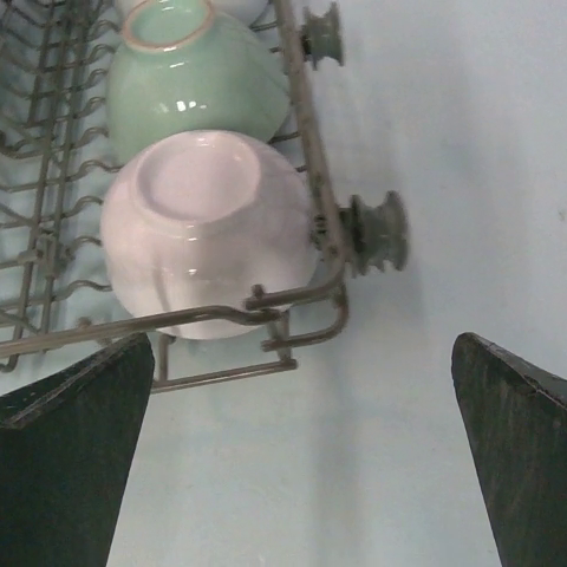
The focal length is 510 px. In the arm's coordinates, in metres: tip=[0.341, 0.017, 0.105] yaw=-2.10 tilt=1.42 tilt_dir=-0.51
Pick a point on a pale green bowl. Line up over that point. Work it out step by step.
Pale green bowl: pixel (199, 79)
Spot straight below the gripper: (325, 433)
Offset right in the picture ≈ -0.061 m
Offset up in the picture ≈ 0.180 m
Picture right, in the arm's axes = (cos(yaw), sin(yaw)) = (cos(-2.10), sin(-2.10)) = (-0.505, -0.863)
Picture up, in the arm's axes = (-sin(yaw), cos(yaw)) = (0.863, -0.505)
Move = offset right · picture right + offset up · picture up = -0.061 · (-0.505, -0.863) + 0.180 · (0.863, -0.505) = (0.186, -0.038) m
Goal = tip + move = (0.341, 0.017) + (0.186, -0.038) = (0.527, -0.021) m
Length of the move = √(0.186² + (-0.038)²) = 0.190 m
Already lined up (within 0.02 m)? 0.190 ≥ 0.02, so no
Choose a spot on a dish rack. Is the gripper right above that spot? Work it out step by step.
Dish rack: pixel (0, 111)
Spot straight below the gripper: (325, 433)
Offset right in the picture ≈ -0.219 m
Offset up in the picture ≈ 0.220 m
Picture right, in the arm's axes = (cos(yaw), sin(yaw)) = (cos(-2.10), sin(-2.10)) = (-0.505, -0.863)
Picture up, in the arm's axes = (-sin(yaw), cos(yaw)) = (0.863, -0.505)
Move = offset right · picture right + offset up · picture up = -0.219 · (-0.505, -0.863) + 0.220 · (0.863, -0.505) = (0.300, 0.078) m
Goal = tip + move = (0.341, 0.017) + (0.300, 0.078) = (0.641, 0.095) m
Length of the move = √(0.300² + 0.078²) = 0.310 m
Lined up (within 0.02 m)? 0.310 ≥ 0.02, so no
